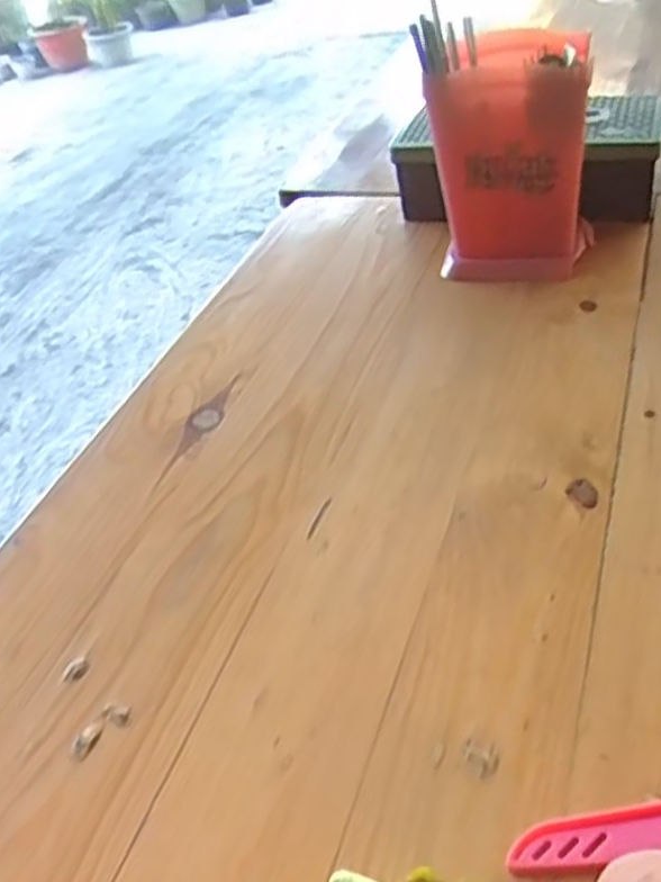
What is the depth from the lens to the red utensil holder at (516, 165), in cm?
71.0
